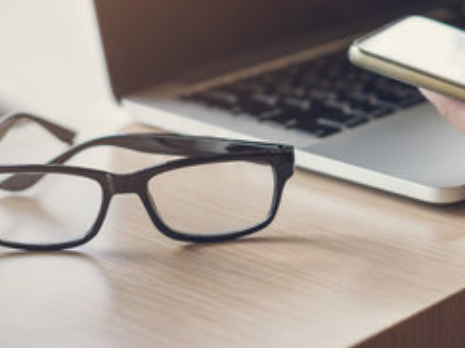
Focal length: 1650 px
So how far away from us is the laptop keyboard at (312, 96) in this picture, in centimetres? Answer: The depth is 79.5 cm.
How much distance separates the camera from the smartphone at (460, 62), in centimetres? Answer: Somewhere near 72.1 cm.
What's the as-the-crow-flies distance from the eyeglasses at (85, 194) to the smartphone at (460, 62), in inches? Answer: Roughly 6.9 in in a straight line.
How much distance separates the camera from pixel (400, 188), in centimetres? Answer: Close to 69.8 cm.
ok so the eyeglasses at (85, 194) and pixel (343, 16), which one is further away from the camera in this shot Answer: Farther: pixel (343, 16)
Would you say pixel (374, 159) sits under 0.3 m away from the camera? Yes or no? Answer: No
